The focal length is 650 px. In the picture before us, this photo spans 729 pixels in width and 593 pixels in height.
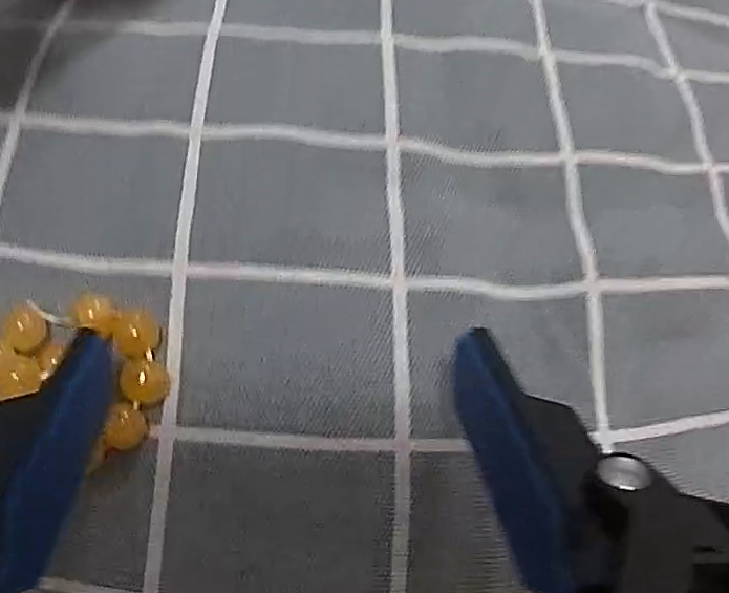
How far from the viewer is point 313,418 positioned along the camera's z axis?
137mm

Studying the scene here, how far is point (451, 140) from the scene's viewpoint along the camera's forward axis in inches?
6.49

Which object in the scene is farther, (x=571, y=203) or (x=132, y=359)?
(x=571, y=203)

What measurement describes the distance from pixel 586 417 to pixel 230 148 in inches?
4.28

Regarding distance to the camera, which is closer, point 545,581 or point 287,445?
point 545,581

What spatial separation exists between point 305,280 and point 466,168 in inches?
2.03

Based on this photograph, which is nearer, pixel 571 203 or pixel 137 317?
pixel 137 317

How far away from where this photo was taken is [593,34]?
187mm

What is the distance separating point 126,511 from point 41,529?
0.051 meters

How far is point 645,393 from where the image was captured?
0.486 ft

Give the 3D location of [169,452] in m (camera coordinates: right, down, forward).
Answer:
(-0.040, 0.034, 0.130)

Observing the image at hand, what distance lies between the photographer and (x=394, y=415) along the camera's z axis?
13.9cm

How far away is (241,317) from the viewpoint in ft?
0.466

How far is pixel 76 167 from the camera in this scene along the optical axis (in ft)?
0.486

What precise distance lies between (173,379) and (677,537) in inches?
4.08

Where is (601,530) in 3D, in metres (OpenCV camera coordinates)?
(0.031, 0.031, 0.077)

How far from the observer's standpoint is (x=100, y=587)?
0.118m

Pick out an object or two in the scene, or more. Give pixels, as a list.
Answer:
- yellow bead bracelet (19,352)
